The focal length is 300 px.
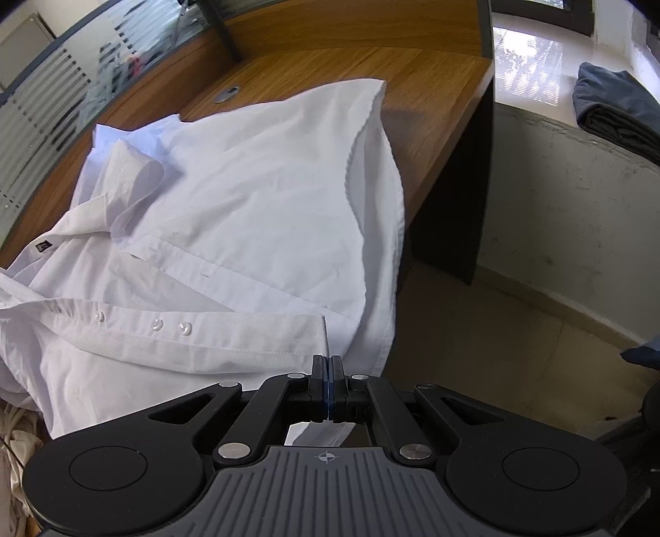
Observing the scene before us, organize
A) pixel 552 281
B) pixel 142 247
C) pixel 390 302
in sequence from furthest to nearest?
pixel 552 281, pixel 142 247, pixel 390 302

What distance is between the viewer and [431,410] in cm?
7.6

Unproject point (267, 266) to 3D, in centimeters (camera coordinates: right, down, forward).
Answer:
(-4.8, -2.1, 25.2)

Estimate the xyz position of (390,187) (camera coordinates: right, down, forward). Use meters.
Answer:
(0.050, -0.082, 0.233)

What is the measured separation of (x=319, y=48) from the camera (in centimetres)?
46.1

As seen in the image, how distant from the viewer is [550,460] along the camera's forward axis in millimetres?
46

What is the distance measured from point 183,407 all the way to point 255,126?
350 mm

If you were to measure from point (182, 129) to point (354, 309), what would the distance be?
1.364 feet

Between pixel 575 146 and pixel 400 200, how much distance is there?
1.399 feet

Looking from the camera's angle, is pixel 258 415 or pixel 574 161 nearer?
pixel 258 415

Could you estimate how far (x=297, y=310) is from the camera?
22.0cm

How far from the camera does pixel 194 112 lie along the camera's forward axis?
52.0 centimetres

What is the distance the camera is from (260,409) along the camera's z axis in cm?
7.5

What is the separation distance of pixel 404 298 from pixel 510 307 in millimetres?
348

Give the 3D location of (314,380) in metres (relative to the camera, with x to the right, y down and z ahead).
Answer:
(-0.004, 0.030, 0.103)

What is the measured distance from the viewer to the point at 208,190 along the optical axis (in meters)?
0.33

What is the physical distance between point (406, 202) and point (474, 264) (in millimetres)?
673

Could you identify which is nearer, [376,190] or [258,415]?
[258,415]

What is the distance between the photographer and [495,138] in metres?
0.46

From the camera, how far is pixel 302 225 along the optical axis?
0.26m

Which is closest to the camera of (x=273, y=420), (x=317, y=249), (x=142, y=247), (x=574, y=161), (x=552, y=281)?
(x=273, y=420)

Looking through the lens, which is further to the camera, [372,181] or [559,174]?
[559,174]

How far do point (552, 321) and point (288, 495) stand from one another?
3.337 ft
